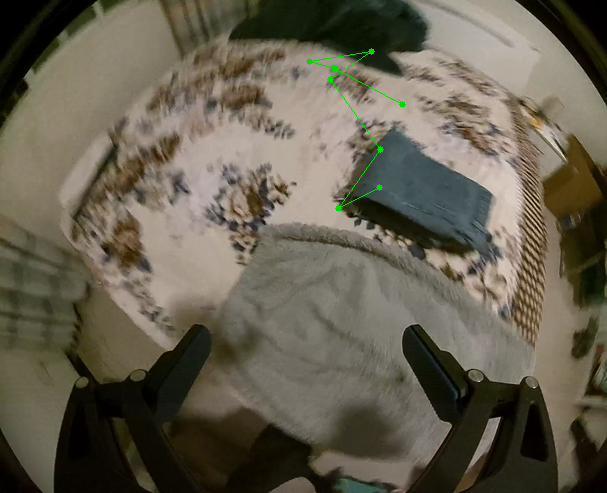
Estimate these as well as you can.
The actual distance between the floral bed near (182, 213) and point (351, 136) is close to 545 mm.
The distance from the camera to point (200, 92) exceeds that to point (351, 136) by 99 mm.
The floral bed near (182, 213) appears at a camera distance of 585 mm.
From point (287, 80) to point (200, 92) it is 371 mm.
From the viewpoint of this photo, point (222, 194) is 590 mm away.
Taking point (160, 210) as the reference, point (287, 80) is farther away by 117 mm.
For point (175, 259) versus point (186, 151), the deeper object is point (186, 151).
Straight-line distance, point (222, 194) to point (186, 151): 245 mm.
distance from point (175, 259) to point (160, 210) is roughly 173 mm
